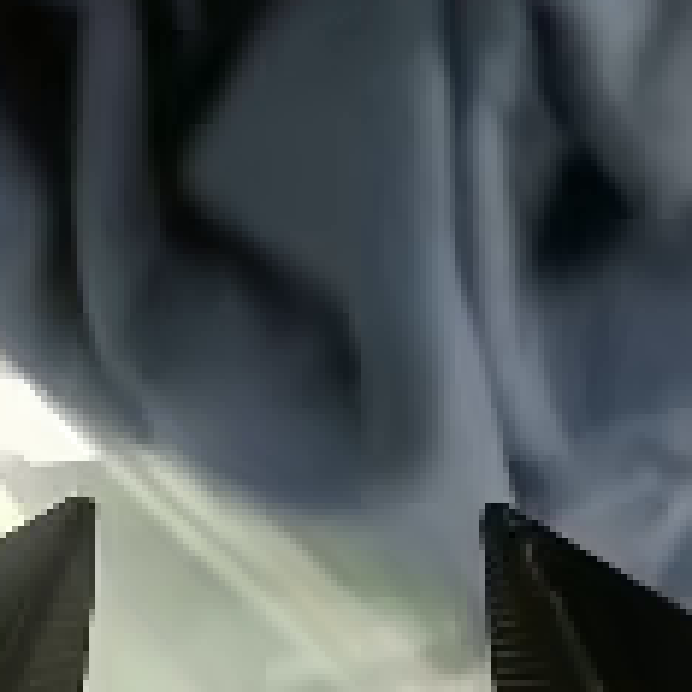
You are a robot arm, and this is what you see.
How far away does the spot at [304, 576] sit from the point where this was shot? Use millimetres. 298
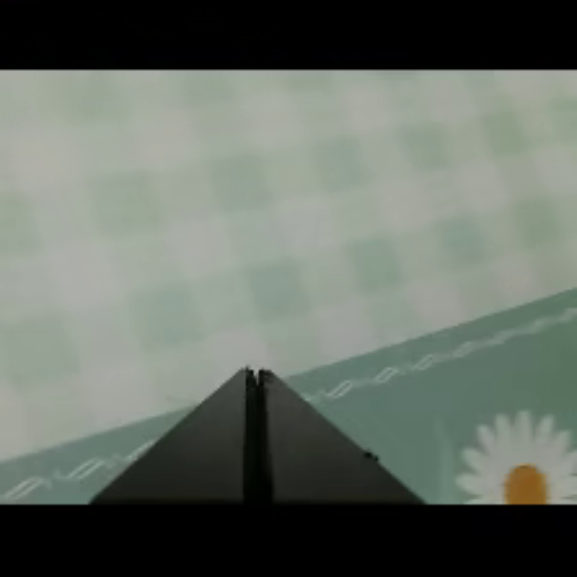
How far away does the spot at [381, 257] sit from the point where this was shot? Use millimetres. 459
